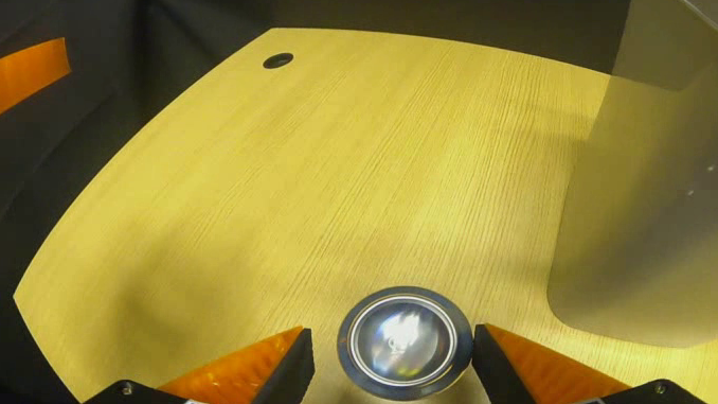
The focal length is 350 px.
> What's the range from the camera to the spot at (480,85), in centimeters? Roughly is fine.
Around 38 cm.
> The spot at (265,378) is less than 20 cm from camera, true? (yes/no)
Yes.
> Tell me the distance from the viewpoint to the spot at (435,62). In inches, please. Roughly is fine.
Around 17 in.
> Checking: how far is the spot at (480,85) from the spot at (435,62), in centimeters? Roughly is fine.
Around 8 cm.
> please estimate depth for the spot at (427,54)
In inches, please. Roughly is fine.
Around 17 in.
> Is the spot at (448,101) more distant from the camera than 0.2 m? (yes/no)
Yes.
